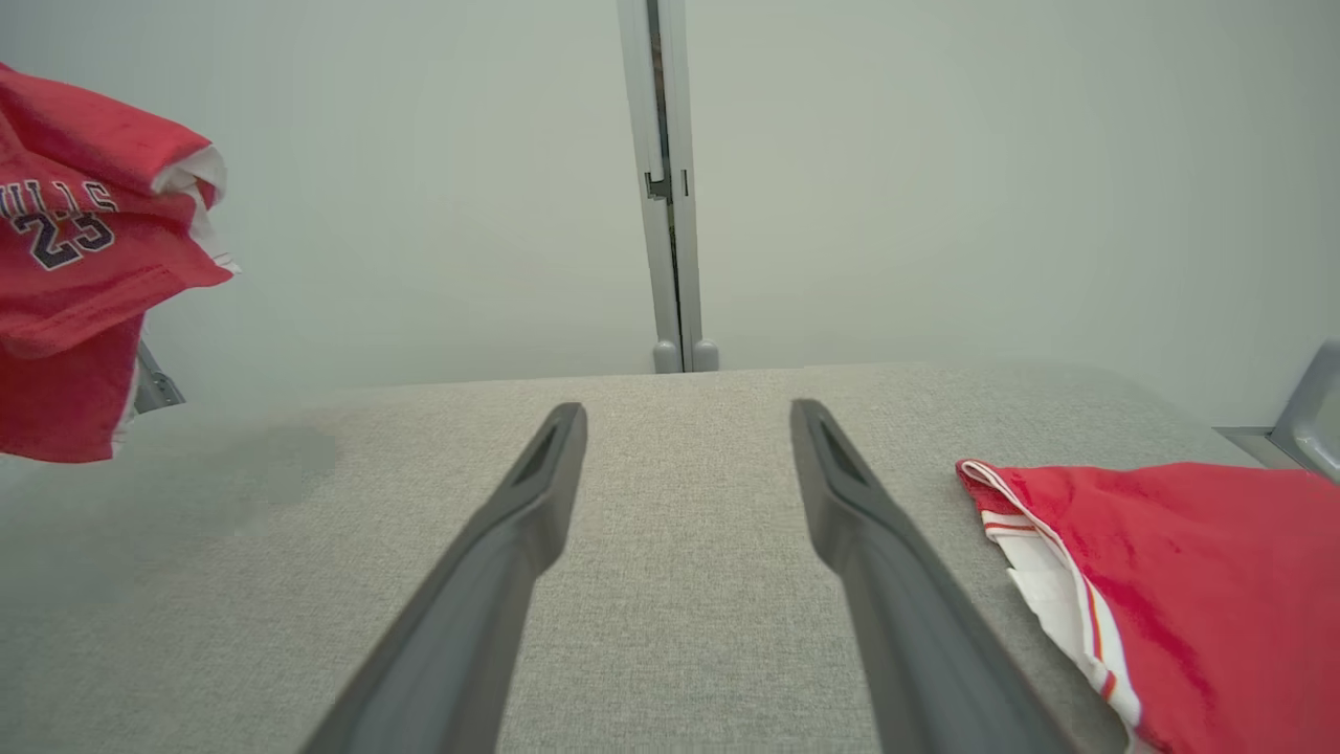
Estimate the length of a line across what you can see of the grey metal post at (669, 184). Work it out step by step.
Real size ≈ 7.7 cm
Edges: (640, 188), (694, 182)
Apparent size = √((694 − 640)² + (188 − 182)²) = 54 px
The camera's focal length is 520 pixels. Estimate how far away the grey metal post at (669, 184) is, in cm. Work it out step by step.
Distance from the camera = focal length × real size / apparent size = 520 × 7.7 / 54 = 74.1 cm
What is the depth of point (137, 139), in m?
0.273
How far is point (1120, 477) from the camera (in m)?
0.289
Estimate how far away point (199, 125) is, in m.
0.722
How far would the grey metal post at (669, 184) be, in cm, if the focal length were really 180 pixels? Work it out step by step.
Distance from the camera = focal length × real size / apparent size = 180 × 7.7 / 54 = 25.7 cm
